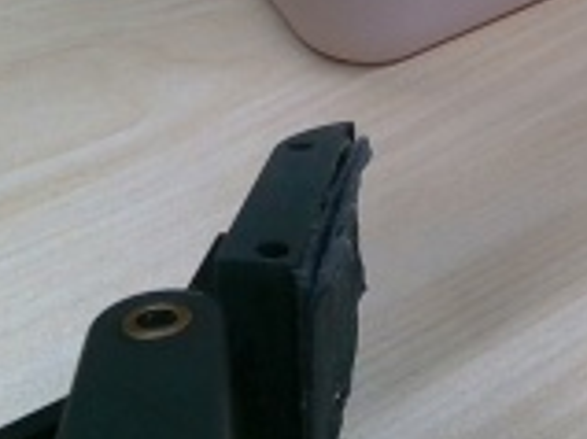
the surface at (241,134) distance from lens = 18.3cm
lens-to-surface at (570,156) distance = 17.6cm
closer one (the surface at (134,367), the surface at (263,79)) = the surface at (134,367)
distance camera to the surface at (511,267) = 16.2cm
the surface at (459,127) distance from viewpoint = 18.1cm
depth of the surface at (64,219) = 17.3cm
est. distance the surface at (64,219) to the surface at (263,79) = 5.4cm
